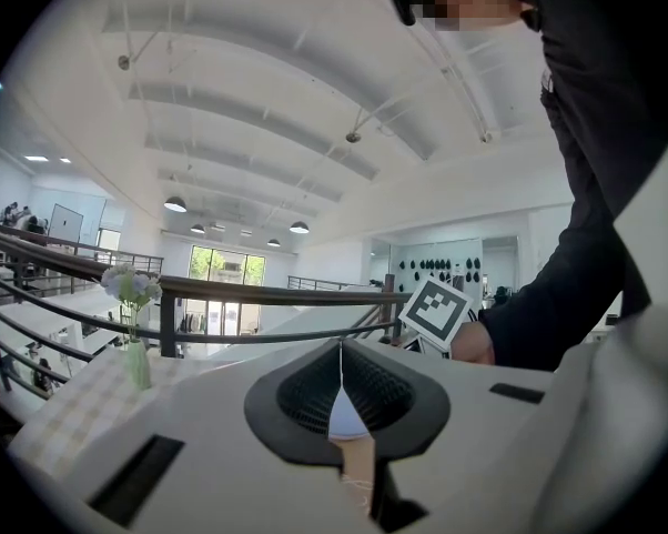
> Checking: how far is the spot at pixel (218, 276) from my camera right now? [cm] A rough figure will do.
616 cm
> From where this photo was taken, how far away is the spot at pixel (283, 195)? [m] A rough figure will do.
5.06 m
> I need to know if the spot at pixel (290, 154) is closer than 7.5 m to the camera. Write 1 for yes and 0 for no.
1
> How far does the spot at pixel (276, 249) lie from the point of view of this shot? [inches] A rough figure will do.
273 in
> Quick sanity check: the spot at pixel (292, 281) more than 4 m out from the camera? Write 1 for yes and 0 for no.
1
